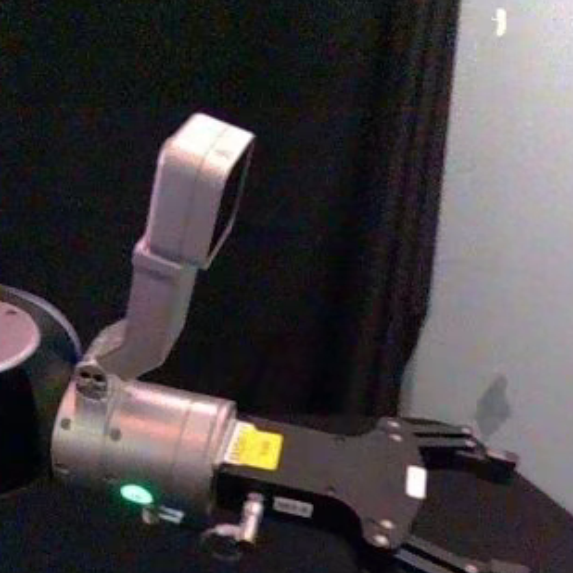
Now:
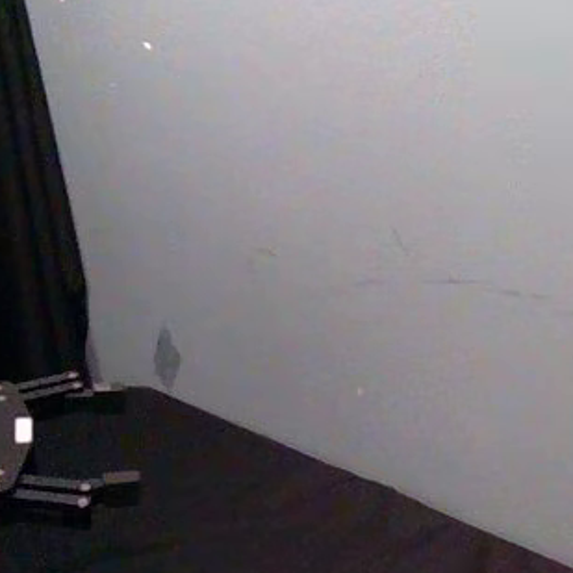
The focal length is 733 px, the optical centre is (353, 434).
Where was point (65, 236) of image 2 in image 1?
[423, 258]
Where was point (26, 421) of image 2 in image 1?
[419, 473]
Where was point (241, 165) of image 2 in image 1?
out of view
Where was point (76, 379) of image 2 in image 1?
[469, 436]
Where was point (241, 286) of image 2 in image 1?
out of view
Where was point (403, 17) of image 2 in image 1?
out of view
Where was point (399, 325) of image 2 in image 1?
out of view
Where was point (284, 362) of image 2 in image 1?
out of view
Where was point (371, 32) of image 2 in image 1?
out of view
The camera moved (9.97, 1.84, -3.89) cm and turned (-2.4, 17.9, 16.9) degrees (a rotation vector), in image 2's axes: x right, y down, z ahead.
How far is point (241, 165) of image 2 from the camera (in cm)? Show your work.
Match in image 1: out of view, so can't triangulate
Estimated depth ~ 64.7 cm
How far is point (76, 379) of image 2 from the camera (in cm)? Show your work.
Match in image 1: (469, 436)
Lens distortion: small
Corrected for the turn = (469, 436) rotated by (2.4, -17.9, -16.9) degrees = (232, 405)
Disparity in x = 232 - 76 = 156 px
Pixels from centre = 232 - 353 = -121 px
Depth = (focal length * move right - pixels from centre * move ahead) / disparity = (733 * 9.97 - (-121) * (-3.89)) / 156 = (7308.01 - 470.69) / 156 = 6837.32 / 156 = 43.8 cm
